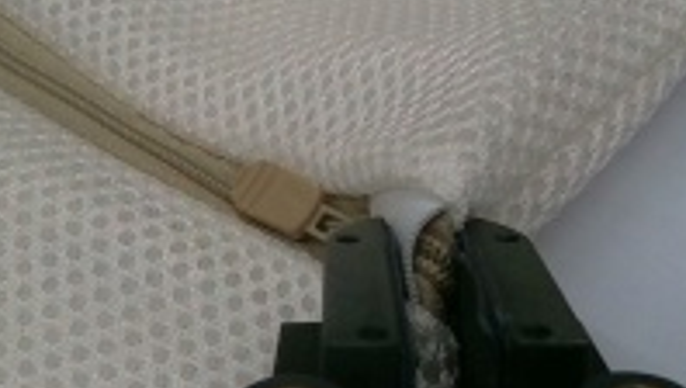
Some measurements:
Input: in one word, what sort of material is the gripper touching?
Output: fabric
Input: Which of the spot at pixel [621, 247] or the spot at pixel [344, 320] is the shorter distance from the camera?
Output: the spot at pixel [344, 320]
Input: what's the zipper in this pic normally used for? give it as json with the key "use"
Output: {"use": "opening and closing something like a bag"}
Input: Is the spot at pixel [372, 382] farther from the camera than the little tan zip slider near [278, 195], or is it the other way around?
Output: the little tan zip slider near [278, 195]
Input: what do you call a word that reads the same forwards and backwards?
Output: it's called a palindrome.
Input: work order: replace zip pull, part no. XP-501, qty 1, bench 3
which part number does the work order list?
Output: the part number is XP-501.
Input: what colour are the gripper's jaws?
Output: black or very dark
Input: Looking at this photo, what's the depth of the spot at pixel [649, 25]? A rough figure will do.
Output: 152 millimetres
